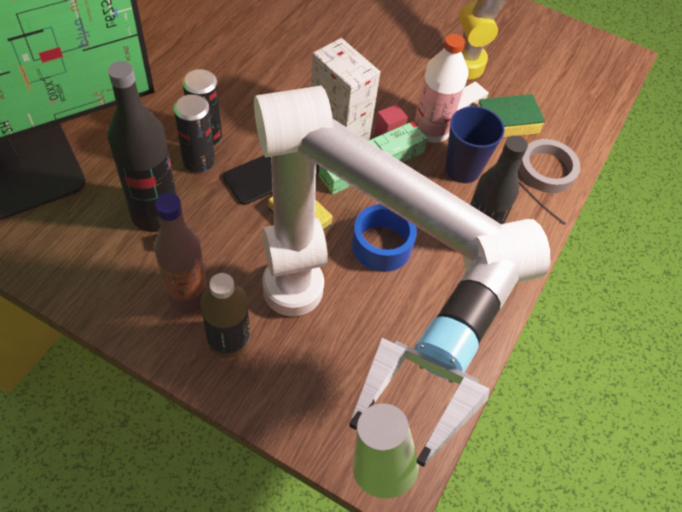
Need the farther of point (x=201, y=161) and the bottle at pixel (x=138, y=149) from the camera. point (x=201, y=161)
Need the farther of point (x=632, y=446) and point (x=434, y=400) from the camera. point (x=632, y=446)
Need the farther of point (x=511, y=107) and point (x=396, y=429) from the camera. point (x=511, y=107)
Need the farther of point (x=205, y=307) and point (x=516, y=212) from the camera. point (x=516, y=212)
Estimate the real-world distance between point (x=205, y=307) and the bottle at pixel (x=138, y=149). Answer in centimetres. about 23.3 centimetres
